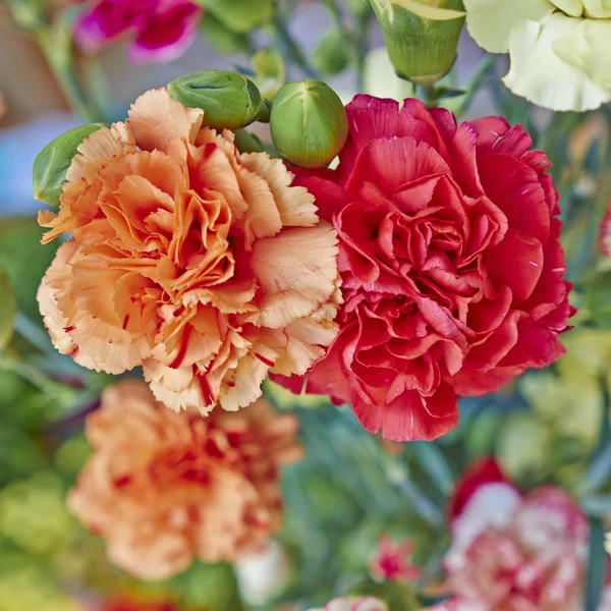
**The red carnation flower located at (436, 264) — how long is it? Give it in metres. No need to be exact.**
about 0.05 m

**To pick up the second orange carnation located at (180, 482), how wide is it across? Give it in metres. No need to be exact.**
about 0.06 m

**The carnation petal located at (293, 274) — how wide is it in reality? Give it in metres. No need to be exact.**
about 0.02 m

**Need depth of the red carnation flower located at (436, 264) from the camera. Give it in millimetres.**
about 158 mm

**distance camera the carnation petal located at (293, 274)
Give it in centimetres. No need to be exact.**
about 16 cm

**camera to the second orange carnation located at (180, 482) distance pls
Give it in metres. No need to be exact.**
about 0.24 m

